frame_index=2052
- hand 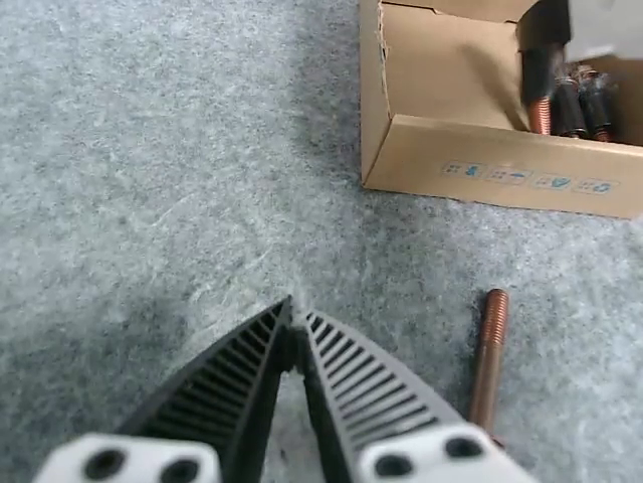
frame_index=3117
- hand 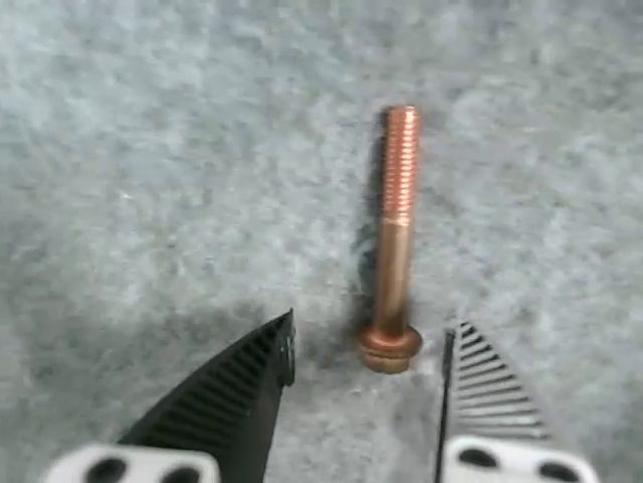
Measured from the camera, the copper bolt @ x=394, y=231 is 125 millimeters away.
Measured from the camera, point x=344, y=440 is 161 millimeters away.
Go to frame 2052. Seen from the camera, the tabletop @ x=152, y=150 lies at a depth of 222 millimeters.
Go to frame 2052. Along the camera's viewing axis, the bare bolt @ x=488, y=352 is 191 millimeters out.
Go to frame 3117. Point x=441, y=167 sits 122 millimeters from the camera.
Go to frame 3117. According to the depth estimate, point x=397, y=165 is 119 millimeters from the camera.
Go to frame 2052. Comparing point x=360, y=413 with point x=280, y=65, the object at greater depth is point x=280, y=65.
